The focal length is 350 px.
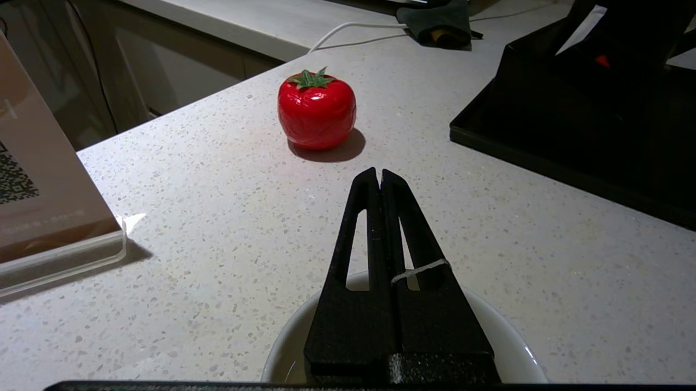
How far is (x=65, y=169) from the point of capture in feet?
0.72

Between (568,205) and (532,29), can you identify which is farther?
(532,29)

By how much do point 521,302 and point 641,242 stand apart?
125 millimetres

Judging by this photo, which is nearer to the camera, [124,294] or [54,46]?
[124,294]

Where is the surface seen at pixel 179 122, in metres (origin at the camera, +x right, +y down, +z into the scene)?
(-0.187, -0.087, 0.389)

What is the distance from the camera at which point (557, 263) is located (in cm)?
25.9

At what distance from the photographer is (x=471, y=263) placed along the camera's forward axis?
0.26m

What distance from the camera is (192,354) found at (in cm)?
20.7

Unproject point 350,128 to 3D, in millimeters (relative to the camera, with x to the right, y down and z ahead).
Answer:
(1, -69, 341)

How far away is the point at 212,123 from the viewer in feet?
1.28

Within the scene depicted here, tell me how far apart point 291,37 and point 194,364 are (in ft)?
1.71

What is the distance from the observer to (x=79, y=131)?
1.37m

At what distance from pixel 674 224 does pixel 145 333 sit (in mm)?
407

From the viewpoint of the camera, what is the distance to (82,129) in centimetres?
137.6

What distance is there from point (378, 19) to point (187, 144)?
463 mm

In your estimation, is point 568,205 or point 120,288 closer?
point 120,288

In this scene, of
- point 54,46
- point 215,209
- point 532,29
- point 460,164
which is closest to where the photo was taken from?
point 215,209

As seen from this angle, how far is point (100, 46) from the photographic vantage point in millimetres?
1089

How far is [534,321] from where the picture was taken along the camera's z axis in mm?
226

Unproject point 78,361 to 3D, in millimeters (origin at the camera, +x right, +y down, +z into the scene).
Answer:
(-156, 93, 202)

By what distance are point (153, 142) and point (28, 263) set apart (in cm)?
15.9

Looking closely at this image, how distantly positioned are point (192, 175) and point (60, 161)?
11.5cm

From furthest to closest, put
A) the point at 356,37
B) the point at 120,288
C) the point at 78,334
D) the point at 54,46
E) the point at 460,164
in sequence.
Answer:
the point at 54,46, the point at 356,37, the point at 460,164, the point at 120,288, the point at 78,334
